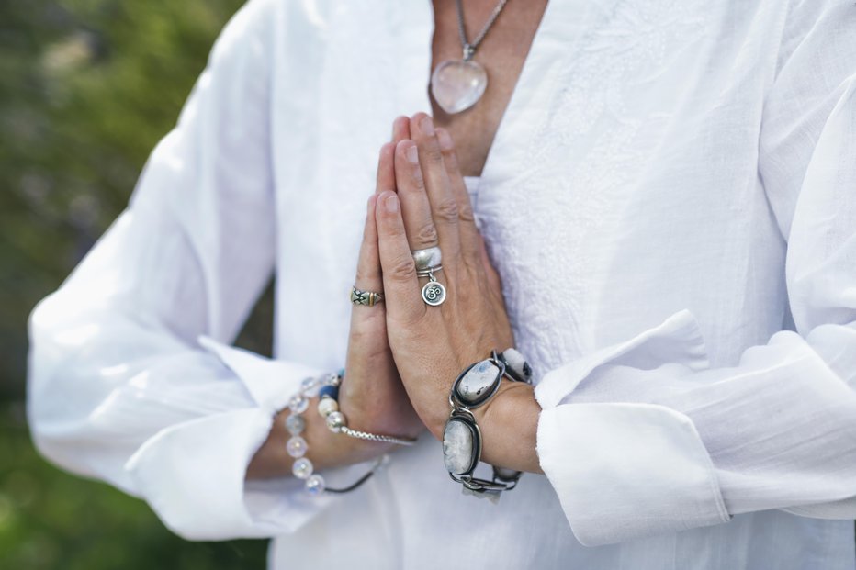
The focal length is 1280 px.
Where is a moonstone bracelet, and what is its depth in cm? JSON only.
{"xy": [468, 430], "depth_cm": 60.8}
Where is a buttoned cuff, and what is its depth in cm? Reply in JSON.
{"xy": [222, 462], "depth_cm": 68.9}
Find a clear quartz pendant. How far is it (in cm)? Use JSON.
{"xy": [458, 84], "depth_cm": 69.4}
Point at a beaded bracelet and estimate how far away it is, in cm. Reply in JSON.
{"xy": [301, 444], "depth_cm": 68.6}
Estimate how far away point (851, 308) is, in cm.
57.2
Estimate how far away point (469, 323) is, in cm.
63.9
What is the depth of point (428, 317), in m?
0.63
